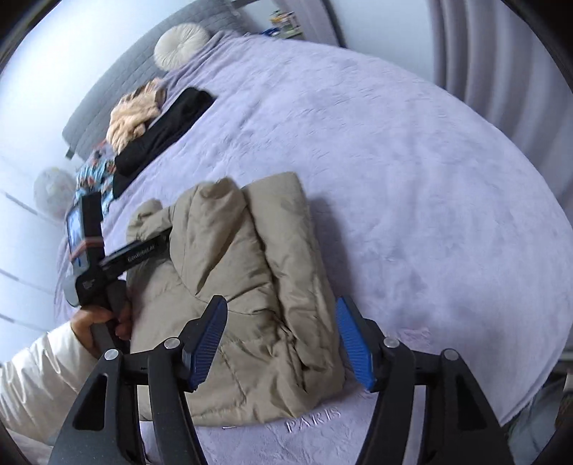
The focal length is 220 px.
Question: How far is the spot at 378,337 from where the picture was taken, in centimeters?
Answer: The depth is 7.8 centimeters.

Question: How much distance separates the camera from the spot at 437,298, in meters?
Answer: Maybe 0.188 meters.

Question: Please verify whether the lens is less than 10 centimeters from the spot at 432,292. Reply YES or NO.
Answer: NO

